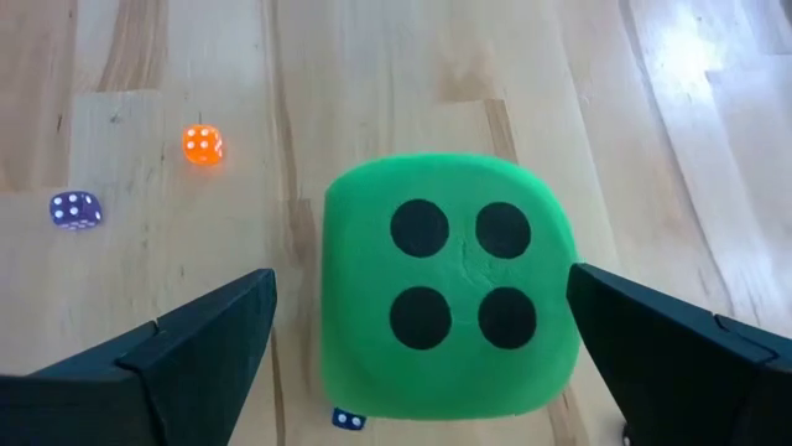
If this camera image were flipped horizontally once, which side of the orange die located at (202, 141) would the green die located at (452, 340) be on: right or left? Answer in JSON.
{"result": "left"}
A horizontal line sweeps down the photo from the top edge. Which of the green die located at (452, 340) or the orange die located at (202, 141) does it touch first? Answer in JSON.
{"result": "the orange die"}
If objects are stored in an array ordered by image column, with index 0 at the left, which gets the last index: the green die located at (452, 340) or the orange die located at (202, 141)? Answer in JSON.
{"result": "the green die"}
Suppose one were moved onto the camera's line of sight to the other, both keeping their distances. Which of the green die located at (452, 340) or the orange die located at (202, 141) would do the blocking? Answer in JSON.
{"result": "the green die"}
